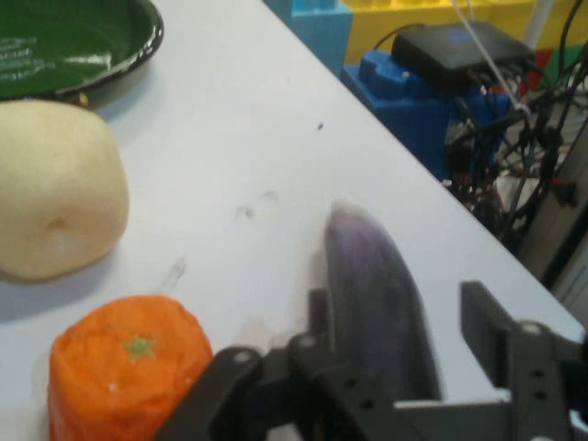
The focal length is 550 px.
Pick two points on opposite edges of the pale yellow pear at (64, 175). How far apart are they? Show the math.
Physical size: about 7.4 cm
Opposite edges: (64, 104), (64, 273)
Size in the image = 273 - 104 = 169 px
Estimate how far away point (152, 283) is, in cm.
25.4
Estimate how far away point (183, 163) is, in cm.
32.6
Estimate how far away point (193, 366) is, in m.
0.169
